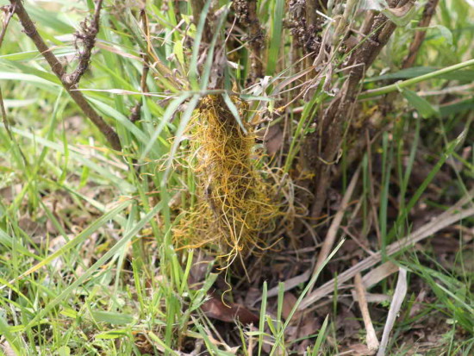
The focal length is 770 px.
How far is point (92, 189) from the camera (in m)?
0.843
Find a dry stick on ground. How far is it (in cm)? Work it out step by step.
Position in the image: (365, 313)
Edges: (356, 274), (374, 349)
Apparent span = sqrt((374 - 356)^2 + (349 - 274)^2) = 77 px
Actual span ≈ 7.2 cm
Depth = focal length * actual span / apparent span = 770 * 7.2 / 77 = 72.0 cm
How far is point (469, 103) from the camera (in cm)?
86.4
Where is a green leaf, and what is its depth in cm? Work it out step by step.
Position in the image: (112, 317)
Edges: (92, 315), (133, 320)
Apparent span = sqrt((133 - 92)^2 + (320 - 315)^2) = 41 px
Actual span ≈ 3.6 cm
Depth = focal length * actual span / apparent span = 770 * 3.6 / 41 = 67.6 cm
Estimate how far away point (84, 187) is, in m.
0.865
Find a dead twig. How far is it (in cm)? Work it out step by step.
Position in the image: (336, 222)
Edges: (314, 272), (359, 166)
Apparent span = sqrt((359 - 314)^2 + (272 - 166)^2) = 115 px
Actual span ≈ 11.7 cm
Depth = focal length * actual span / apparent span = 770 * 11.7 / 115 = 78.3 cm
